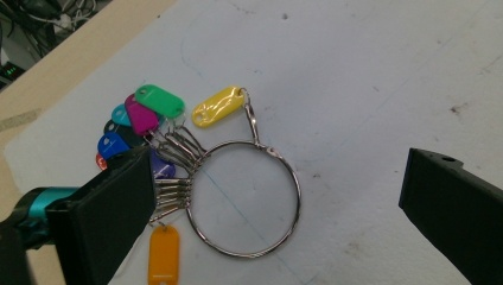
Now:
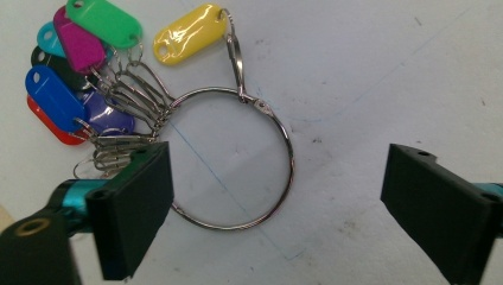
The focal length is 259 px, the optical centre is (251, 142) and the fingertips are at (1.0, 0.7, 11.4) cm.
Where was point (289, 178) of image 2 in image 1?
[298, 207]
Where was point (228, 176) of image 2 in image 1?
[248, 209]
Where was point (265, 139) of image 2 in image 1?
[276, 177]
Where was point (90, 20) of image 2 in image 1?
[150, 101]
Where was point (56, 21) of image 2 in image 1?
[126, 103]
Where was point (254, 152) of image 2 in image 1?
[268, 188]
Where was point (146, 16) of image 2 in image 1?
[188, 96]
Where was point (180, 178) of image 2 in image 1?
[209, 214]
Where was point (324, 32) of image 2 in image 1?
[312, 99]
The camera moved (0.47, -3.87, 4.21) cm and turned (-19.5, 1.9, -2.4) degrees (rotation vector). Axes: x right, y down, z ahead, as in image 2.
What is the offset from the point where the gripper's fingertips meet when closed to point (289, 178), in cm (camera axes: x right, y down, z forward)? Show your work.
Match in image 1: (298, 207)
Lens distortion: small
Corrected for the turn = (298, 207) rotated by (19.5, -1.9, 2.4) degrees = (287, 119)
Disparity in y = 119 - 178 = -59 px
Pixels from centre = 119 - 142 = -23 px
Depth = (focal length * move down - pixels from centre * move ahead) / disparity = (259 * (-3.87) - (-23) * 4.21) / (-59) = (-1002.33 - (-96.83)) / (-59) = -905.5 / (-59) = 15.3 cm
Right of the camera = (x - centre x) * depth / focal length = (289 - 251) * 15.3 / 259 = 2.2 cm
Down from the camera = (y - centre y) * depth / focal length = (178 - 142) * 15.3 / 259 = 2.1 cm
Offset = (right, down, depth) - fingertips = (2.2, 2.1, 15.3) - (1.0, 0.7, 11.4) = (1.2, 1.4, 3.9) cm
Is that point where the fingertips would close? no
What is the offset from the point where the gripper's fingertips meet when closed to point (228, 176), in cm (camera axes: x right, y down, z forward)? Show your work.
Match in image 1: (248, 209)
Lens distortion: small
Corrected for the turn = (248, 209) rotated by (19.5, -1.9, 2.4) degrees = (239, 119)
Disparity in y = 119 - 176 = -57 px
Pixels from centre = 119 - 142 = -23 px
Depth = (focal length * move down - pixels from centre * move ahead) / disparity = (259 * (-3.87) - (-23) * 4.21) / (-57) = (-1002.33 - (-96.83)) / (-57) = -905.5 / (-57) = 15.9 cm
Right of the camera = (x - centre x) * depth / focal length = (228 - 251) * 15.9 / 259 = -1.4 cm
Down from the camera = (y - centre y) * depth / focal length = (176 - 142) * 15.9 / 259 = 2.1 cm
Offset = (right, down, depth) - fingertips = (-1.4, 2.1, 15.9) - (1.0, 0.7, 11.4) = (-2.4, 1.4, 4.5) cm
Is that point where the fingertips would close? no
